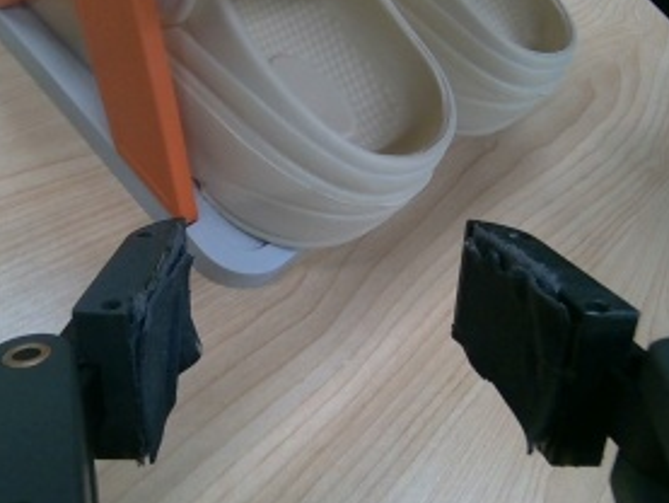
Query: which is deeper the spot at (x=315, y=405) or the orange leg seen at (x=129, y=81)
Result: the spot at (x=315, y=405)
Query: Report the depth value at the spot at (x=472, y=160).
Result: 11.1 in
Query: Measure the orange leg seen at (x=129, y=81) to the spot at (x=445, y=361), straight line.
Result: 6.1 in
